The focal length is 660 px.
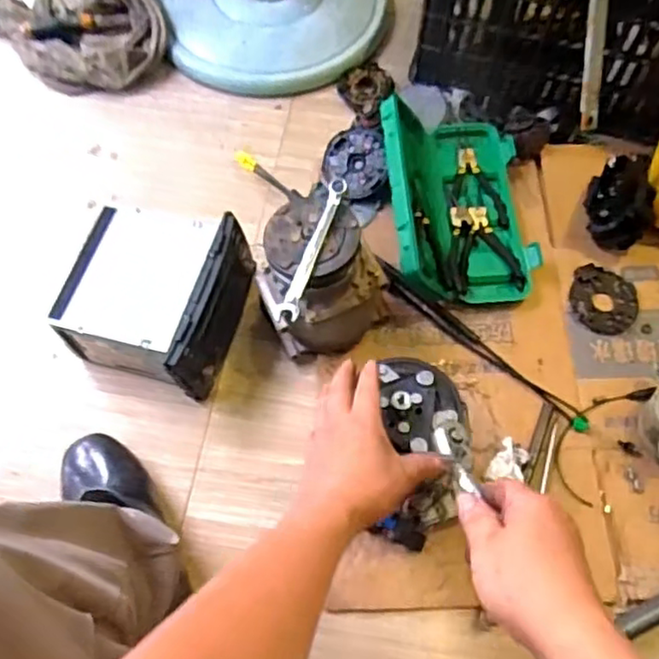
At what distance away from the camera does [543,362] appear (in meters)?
0.866

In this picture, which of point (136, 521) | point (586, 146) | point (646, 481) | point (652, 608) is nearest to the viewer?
point (136, 521)

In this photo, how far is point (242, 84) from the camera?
1.070 m

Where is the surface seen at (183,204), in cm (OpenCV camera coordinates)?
(-22.0, -18.9, 100.1)

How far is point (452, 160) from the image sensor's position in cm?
96.9

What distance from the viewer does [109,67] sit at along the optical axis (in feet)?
3.517

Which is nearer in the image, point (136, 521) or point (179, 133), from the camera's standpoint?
point (136, 521)

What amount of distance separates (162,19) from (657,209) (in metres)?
0.828

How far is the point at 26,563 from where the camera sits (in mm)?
361

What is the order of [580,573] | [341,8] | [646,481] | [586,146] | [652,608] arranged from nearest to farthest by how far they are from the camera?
[580,573]
[652,608]
[646,481]
[586,146]
[341,8]

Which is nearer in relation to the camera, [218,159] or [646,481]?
[646,481]

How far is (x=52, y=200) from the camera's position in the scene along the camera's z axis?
1510mm

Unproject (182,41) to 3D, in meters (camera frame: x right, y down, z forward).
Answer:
(-0.245, -0.480, 1.102)

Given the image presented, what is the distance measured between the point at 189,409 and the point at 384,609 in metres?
0.342

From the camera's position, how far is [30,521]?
17.82 inches

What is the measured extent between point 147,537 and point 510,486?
1.101 feet

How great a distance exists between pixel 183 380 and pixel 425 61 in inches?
25.65

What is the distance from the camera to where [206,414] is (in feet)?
2.762

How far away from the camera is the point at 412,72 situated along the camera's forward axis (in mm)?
1074

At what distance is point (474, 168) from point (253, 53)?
411mm

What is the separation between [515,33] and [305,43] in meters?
0.330

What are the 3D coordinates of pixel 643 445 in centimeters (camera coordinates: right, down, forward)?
(38.4, 14.2, 81.0)

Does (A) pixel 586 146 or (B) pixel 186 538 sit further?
(A) pixel 586 146
